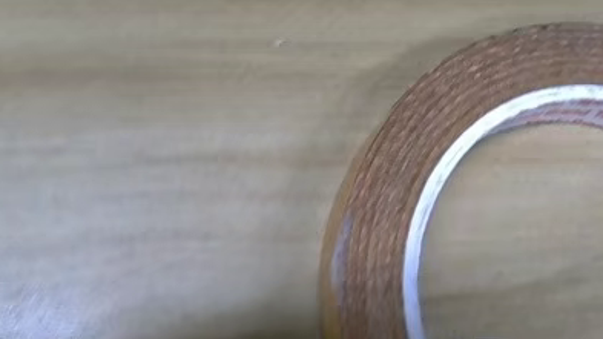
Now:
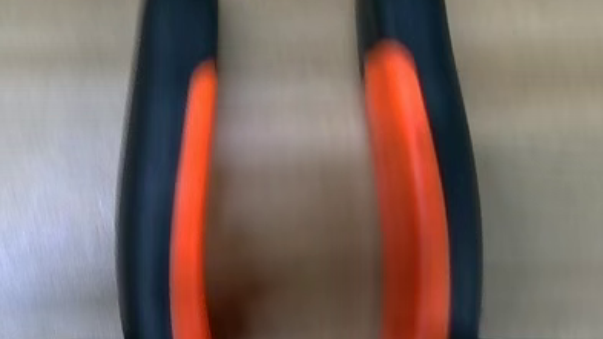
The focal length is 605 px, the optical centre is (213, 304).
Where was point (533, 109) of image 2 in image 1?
[10, 98]
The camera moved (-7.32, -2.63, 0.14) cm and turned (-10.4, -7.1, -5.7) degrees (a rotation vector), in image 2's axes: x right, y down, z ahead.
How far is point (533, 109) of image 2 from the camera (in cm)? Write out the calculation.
In image 1: (10, 98)
Lens distortion: small
Corrected for the turn = (10, 98) rotated by (10.4, 7.1, 5.7) degrees = (105, -42)
Disparity in x = 105 − 533 = -428 px
Pixels from centre = 105 − 213 = -108 px
Depth = (focal length × move right − pixels from centre × move ahead) ÷ disparity = (605 × (-7.32) − (-108) × 0.14) ÷ (-428) = (-4428.6 − (-15.12)) ÷ (-428) = -4413.48 ÷ (-428) = 10.3 cm
